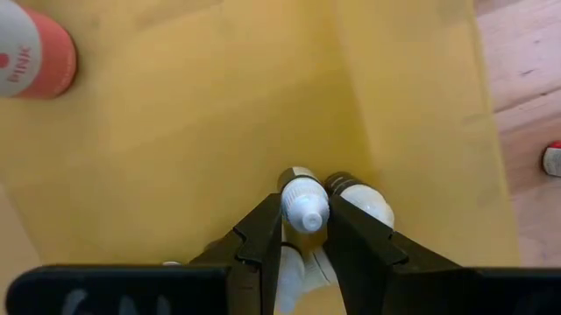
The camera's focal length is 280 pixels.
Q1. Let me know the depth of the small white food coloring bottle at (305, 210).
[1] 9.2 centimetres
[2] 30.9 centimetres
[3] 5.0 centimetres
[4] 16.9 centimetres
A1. 1

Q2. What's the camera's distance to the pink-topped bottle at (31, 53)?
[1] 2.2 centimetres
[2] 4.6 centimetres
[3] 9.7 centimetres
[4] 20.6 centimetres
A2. 3

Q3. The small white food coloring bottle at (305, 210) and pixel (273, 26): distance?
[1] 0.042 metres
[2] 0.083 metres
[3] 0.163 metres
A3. 2

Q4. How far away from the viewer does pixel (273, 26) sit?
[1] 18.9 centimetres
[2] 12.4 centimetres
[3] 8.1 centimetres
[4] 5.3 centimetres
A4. 2

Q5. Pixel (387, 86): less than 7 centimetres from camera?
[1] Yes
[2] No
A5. 2

